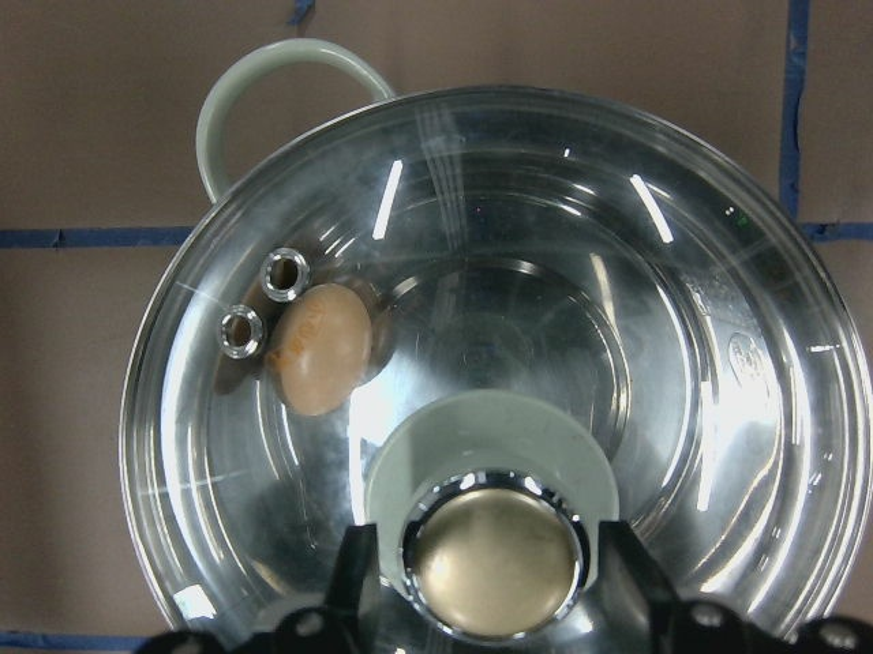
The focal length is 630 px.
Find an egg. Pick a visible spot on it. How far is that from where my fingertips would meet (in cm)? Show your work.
Where the fingertips would meet: pixel (487, 559), depth: about 16.0 cm
Egg: pixel (317, 360), depth: about 25.8 cm
Forward = object depth - fingertip depth = 25.8 - 16.0 = 9.8 cm
Right of the fingertips: about -6.3 cm
Down from the fingertips: about -4.5 cm
Total distance = sqrt(forward^2 + right^2 + down^2) = sqrt(9.8^2 + (-6.3)^2 + (-4.5)^2) = 12.5 cm
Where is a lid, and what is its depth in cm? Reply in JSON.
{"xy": [634, 269], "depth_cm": 25.6}
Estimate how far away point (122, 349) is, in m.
0.342
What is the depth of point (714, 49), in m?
0.307
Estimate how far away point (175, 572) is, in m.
0.208
